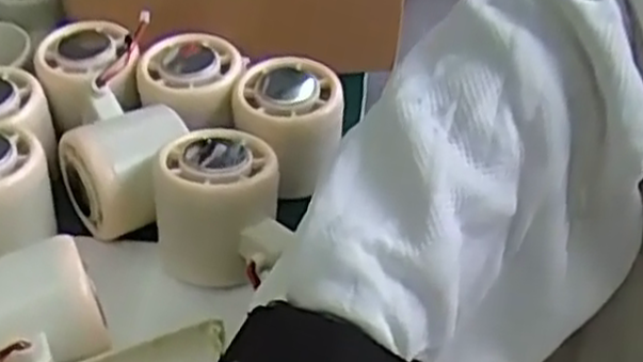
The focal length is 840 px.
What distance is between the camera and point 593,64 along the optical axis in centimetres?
26.0

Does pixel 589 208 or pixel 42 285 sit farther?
pixel 42 285

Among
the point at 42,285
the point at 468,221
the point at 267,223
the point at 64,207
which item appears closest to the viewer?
the point at 468,221

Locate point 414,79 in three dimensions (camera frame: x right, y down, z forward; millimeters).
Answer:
(30, -33, 279)

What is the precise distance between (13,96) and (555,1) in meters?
0.276

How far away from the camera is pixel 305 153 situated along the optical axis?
42.3cm

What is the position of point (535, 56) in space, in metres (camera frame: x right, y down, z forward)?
(0.066, -0.038, 0.265)

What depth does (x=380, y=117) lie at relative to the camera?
0.280 metres

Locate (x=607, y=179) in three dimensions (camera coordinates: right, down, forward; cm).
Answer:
(8.6, 0.0, 25.9)

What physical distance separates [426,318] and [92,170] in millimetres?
200

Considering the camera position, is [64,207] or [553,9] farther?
[64,207]

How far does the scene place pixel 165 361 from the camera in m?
0.331

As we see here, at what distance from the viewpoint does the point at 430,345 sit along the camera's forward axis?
25.1 cm

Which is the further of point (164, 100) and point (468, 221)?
point (164, 100)

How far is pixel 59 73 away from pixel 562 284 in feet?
0.932

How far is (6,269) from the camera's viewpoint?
322mm

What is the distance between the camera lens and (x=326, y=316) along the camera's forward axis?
0.790 ft

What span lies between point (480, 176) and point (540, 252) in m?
0.034

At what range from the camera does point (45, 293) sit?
312 mm

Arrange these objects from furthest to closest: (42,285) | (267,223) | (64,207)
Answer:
(64,207) > (267,223) > (42,285)

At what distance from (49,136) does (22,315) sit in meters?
0.158

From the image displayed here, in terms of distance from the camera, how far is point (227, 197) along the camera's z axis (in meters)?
0.356

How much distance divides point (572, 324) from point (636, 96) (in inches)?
2.95
